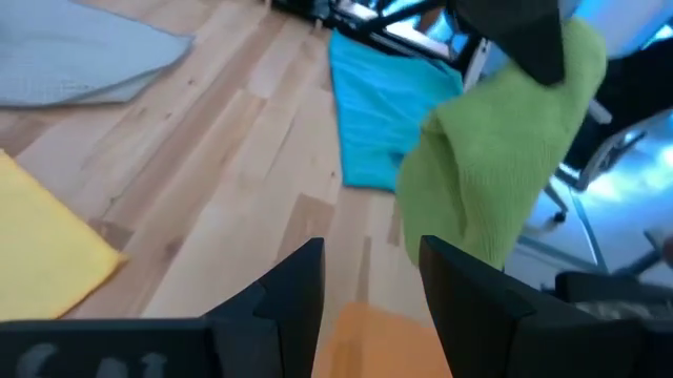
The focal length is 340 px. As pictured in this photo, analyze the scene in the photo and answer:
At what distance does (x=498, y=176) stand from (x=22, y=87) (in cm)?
46.2

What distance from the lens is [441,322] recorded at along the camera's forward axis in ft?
0.292

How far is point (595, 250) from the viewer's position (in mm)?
2035

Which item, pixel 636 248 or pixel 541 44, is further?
pixel 636 248

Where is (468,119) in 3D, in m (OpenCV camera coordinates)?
(0.070, -0.040, 0.185)

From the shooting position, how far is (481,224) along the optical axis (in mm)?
185

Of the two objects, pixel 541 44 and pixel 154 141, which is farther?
pixel 154 141

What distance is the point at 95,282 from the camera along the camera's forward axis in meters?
0.274

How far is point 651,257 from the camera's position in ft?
2.858

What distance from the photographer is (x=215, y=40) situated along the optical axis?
1.773 ft

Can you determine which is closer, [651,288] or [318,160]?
[318,160]

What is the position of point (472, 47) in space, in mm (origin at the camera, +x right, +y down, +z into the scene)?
(269, -294, 686)

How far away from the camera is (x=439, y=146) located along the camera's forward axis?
0.663ft

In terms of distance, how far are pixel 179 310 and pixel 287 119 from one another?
291 mm

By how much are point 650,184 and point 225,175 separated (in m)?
3.677

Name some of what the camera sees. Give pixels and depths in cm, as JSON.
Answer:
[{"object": "green towel", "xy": [494, 169], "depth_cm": 17.7}]

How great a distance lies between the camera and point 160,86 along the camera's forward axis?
438 mm
